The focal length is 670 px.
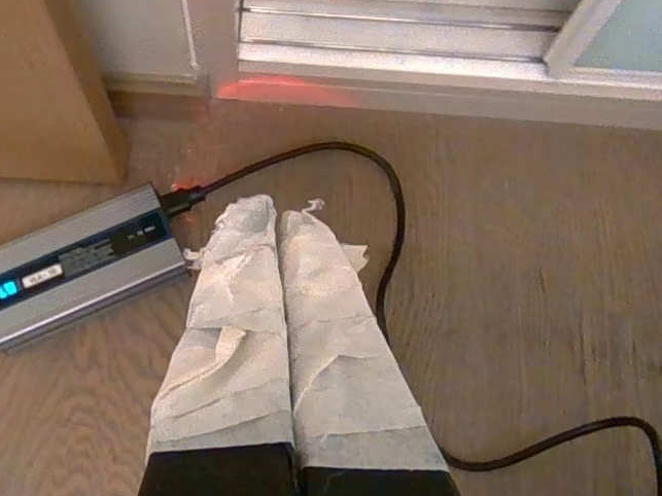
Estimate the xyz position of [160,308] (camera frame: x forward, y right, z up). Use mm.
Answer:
(730, -190, -67)

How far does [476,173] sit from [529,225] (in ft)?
0.277

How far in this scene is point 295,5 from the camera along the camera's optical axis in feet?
2.612

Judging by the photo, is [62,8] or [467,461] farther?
[467,461]

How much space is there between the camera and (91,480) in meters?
0.663

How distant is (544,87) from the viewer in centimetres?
81.1

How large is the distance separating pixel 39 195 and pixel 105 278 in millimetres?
161

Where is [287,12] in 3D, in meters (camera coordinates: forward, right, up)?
(0.794, -0.053, 0.277)

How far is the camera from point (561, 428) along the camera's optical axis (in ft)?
2.446

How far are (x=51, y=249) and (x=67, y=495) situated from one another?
0.258 m

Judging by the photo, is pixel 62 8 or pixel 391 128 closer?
pixel 62 8

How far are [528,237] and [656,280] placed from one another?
0.463 ft

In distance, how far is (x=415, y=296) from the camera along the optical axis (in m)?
0.773

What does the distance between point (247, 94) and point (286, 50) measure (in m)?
0.074

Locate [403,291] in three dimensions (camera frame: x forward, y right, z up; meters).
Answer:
(0.773, 0.076, -0.049)

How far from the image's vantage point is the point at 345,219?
0.788 meters

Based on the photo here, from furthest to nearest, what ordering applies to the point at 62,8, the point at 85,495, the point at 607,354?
the point at 607,354
the point at 85,495
the point at 62,8

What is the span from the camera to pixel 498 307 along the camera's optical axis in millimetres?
781

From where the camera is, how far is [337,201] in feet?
2.622

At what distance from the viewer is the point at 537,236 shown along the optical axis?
815 millimetres

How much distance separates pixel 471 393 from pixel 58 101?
0.512 m

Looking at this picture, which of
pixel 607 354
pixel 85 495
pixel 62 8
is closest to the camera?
pixel 62 8

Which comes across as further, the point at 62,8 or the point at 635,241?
the point at 635,241
